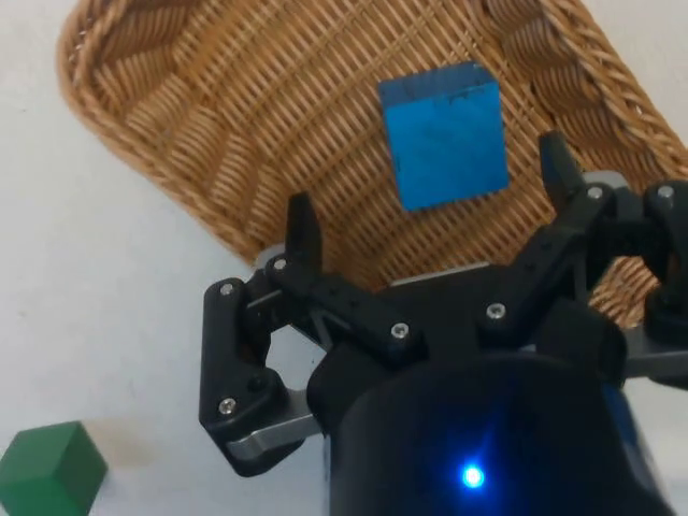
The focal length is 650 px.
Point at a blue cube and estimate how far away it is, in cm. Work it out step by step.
Pixel: (443, 134)
Edge pixels: (390, 147), (502, 122)
Size in the image = √((502 - 390)² + (147 - 122)²) = 115 px
Real size ≈ 4.9 cm
Depth = focal length × real size / size in the image = 650 × 4.9 / 115 = 27.7 cm
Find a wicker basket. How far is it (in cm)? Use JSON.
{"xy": [172, 130], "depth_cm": 31.2}
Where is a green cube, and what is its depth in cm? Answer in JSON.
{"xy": [49, 469], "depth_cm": 43.0}
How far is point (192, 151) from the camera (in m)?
0.31
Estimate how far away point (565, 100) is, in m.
0.32
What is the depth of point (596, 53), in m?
0.28
